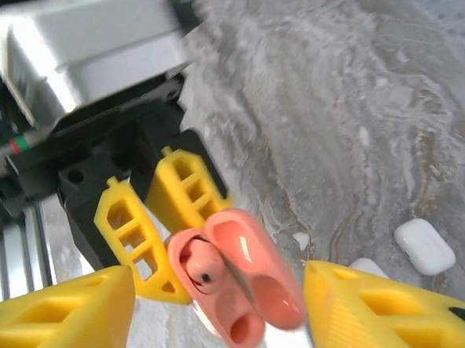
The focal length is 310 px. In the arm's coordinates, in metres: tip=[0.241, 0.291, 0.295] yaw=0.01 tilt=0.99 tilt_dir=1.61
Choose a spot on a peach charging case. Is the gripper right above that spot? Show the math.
Peach charging case: at (237, 309)
Where the gripper would land: (223, 296)
Gap right in the image ≈ 0.006 m
Gap up in the image ≈ -0.005 m
Image right, in the arm's axes = (cos(yaw), sin(yaw)) = (cos(0.01), sin(0.01)) = (1.000, 0.010)
Image up, in the arm's axes = (-sin(yaw), cos(yaw)) = (-0.010, 1.000)
Move = gap right * image right + gap up * image up = 0.006 * (1.000, 0.010) + (-0.005) * (-0.010, 1.000) = (0.006, -0.005) m
New position = tip + move = (0.241, 0.291) + (0.006, -0.005) = (0.247, 0.286) m
Distance to move = sqrt(0.006^2 + (-0.005)^2) = 0.008 m
Lined up (within 0.02 m)? 0.008 < 0.02, so yes
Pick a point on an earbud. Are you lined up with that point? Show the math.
Earbud: at (204, 266)
Where the gripper would land: (223, 296)
Gap right in the image ≈ -0.007 m
Gap up in the image ≈ 0.010 m
Image right, in the arm's axes = (cos(yaw), sin(yaw)) = (cos(0.01), sin(0.01)) = (1.000, 0.010)
Image up, in the arm's axes = (-sin(yaw), cos(yaw)) = (-0.010, 1.000)
Move = gap right * image right + gap up * image up = -0.007 * (1.000, 0.010) + 0.010 * (-0.010, 1.000) = (-0.007, 0.010) m
New position = tip + move = (0.241, 0.291) + (-0.007, 0.010) = (0.234, 0.301) m
Distance to move = sqrt((-0.007)^2 + 0.010^2) = 0.012 m
Lined up (within 0.02 m)? 0.012 < 0.02, so yes
